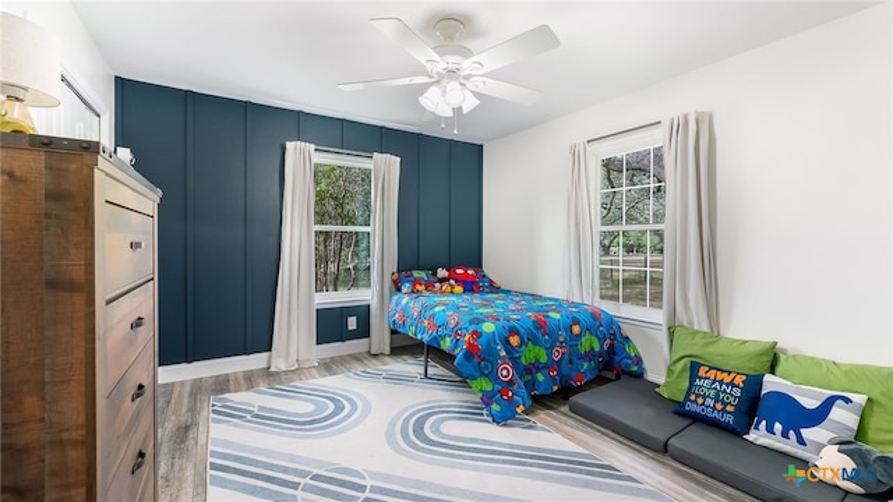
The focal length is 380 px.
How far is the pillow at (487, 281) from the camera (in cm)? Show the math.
Edge pixels: (473, 268), (498, 291)
Real size ≈ 40.3 cm
Apparent size = √((498 - 473)² + (291 - 268)²) = 34 px
Distance from the camera = focal length · real size / apparent size = 380 · 40.3 / 34 = 450.4 cm
